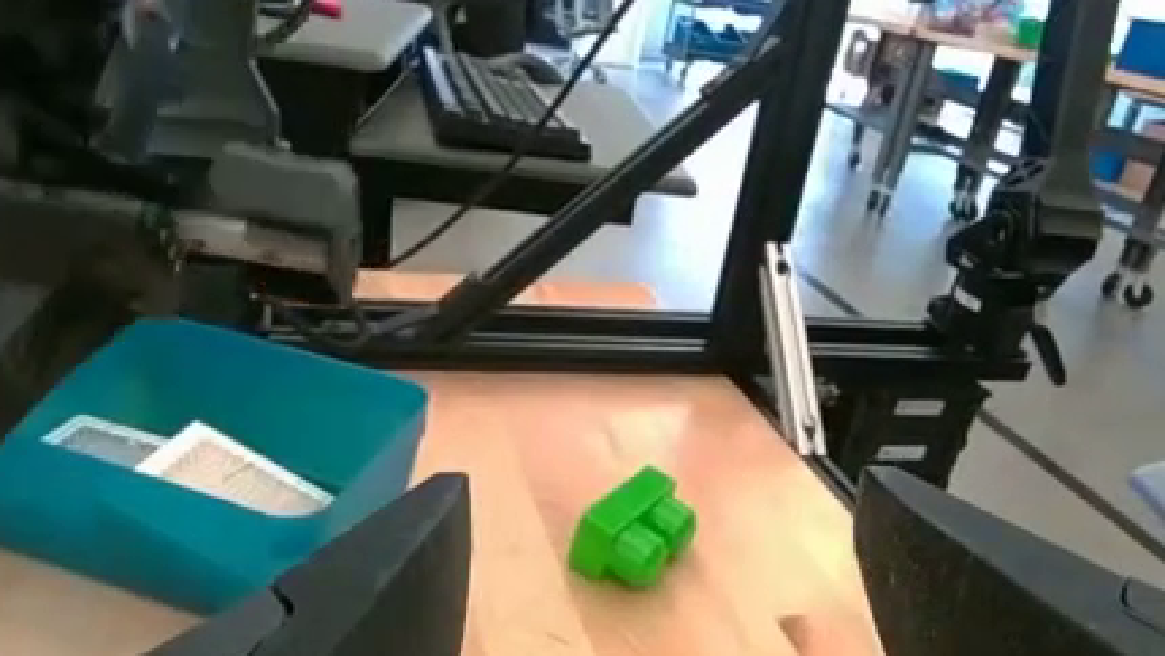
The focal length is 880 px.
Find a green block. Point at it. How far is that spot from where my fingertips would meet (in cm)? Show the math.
Where the fingertips would meet: at (657, 498), depth ≈ 11.0 cm
Green block: at (638, 524), depth ≈ 42.1 cm
Forward = object depth - fingertip depth = 42.1 - 11.0 = 31.1 cm
Right of the fingertips ≈ 2.0 cm
Down from the fingertips ≈ 6.7 cm
Total distance = sqrt(forward^2 + right^2 + down^2) = sqrt(31.1^2 + 2.0^2 + 6.7^2) = 31.9 cm
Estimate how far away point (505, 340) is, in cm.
60.7
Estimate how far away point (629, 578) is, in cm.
41.1
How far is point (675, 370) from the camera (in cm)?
64.2
